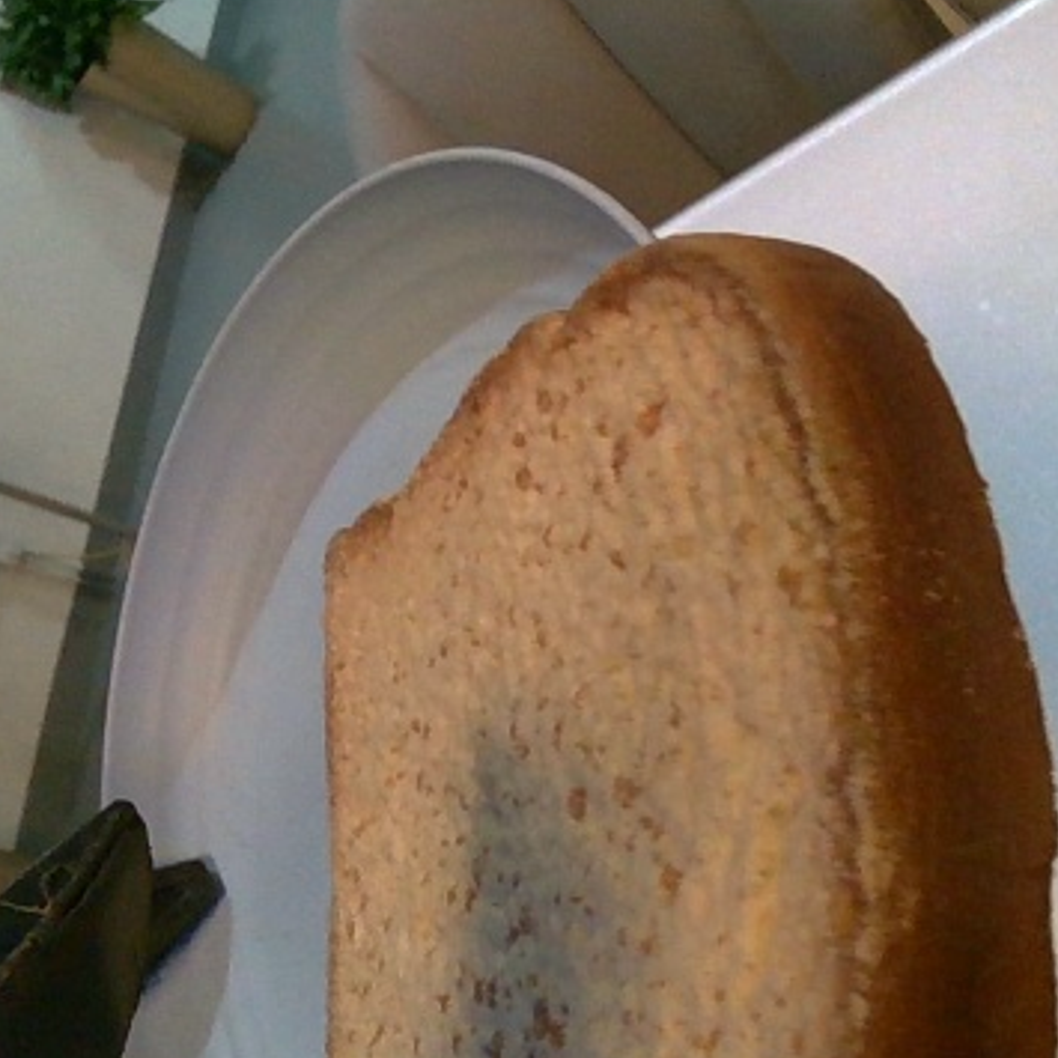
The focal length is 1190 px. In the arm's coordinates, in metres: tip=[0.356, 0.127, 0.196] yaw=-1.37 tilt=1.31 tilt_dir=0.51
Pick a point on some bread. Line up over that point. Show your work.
Bread: at (660, 815)
Going straight down, the gripper lands at: (657, 861)
Error right in the image ≈ 0.000 m
Error up in the image ≈ 0.005 m
Image right, in the arm's axes = (cos(yaw), sin(yaw)) = (cos(-1.37), sin(-1.37)) = (0.199, -0.980)
Image up, in the arm's axes = (-sin(yaw), cos(yaw)) = (0.980, 0.199)
Move = error right × image right + error up × image up = 0.000 × (0.199, -0.980) + 0.005 × (0.980, 0.199) = (0.005, 0.001) m
New position = tip + move = (0.356, 0.127) + (0.005, 0.001) = (0.361, 0.128) m
Length of the move = √(0.005² + 0.001²) = 0.005 m
Lined up before the move (within 0.02 m)? 0.005 < 0.02, so yes
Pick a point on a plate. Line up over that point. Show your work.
Plate: at (245, 633)
Going straight down, the gripper lands at: (657, 861)
Error right in the image ≈ -0.157 m
Error up in the image ≈ 0.119 m
Image right, in the arm's axes = (cos(yaw), sin(yaw)) = (cos(-1.37), sin(-1.37)) = (0.199, -0.980)
Image up, in the arm's axes = (-sin(yaw), cos(yaw)) = (0.980, 0.199)
Move = error right × image right + error up × image up = -0.157 × (0.199, -0.980) + 0.119 × (0.980, 0.199) = (0.085, 0.178) m
New position = tip + move = (0.356, 0.127) + (0.085, 0.178) = (0.441, 0.305) m
Length of the move = √(0.085² + 0.178²) = 0.197 m
Lined up before the move (within 0.02 m)? 0.197 ≥ 0.02, so no
